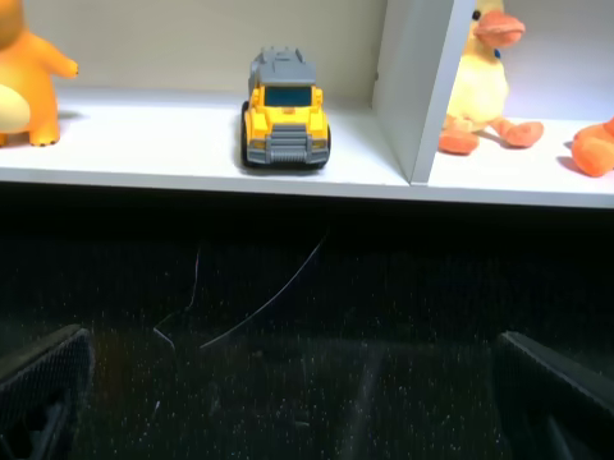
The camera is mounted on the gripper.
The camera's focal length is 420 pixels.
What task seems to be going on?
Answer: The gripper seems to be approaching a shelf of toys, perhaps to pick one up.
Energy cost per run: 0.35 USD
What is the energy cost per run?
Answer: The energy cost is 0.35 USD per run.
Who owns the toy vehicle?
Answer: I can't tell who owns it from the photo.
Between the surface at (362, 137) and the surface at (74, 357), which is nearer the lens?
Answer: The surface at (74, 357) is in front.
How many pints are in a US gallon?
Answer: There are 8 pints in a US gallon.
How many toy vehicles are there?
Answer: Just one.
How far does the camera sit from the truck at (284, 109)? No need to be exact.
Answer: Its depth is about 27 centimeters.
